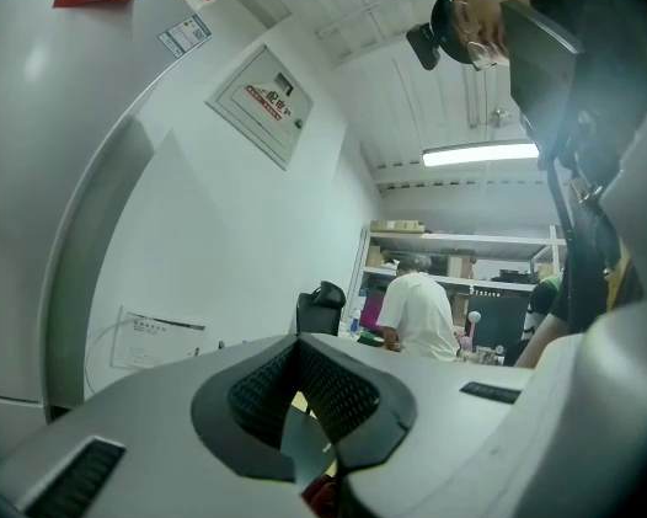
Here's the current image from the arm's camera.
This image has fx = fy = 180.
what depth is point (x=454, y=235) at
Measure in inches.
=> about 66.9 in
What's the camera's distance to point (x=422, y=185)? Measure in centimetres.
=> about 258.9 cm
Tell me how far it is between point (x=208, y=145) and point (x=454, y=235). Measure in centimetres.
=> about 211.4 cm
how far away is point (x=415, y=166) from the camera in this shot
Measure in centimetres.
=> about 221.7 cm
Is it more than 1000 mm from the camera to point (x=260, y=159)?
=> no
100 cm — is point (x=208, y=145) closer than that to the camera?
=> yes
